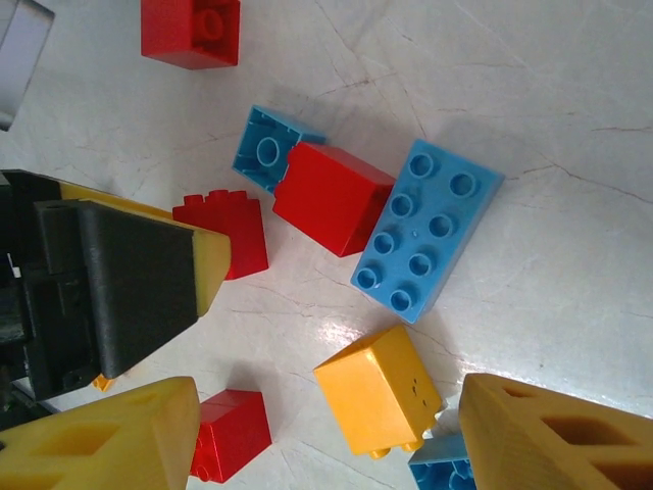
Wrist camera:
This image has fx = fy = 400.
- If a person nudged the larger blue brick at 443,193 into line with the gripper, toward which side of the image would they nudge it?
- left
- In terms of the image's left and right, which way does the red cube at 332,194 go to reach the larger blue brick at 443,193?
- right
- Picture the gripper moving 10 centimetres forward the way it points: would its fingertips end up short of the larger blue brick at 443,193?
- no
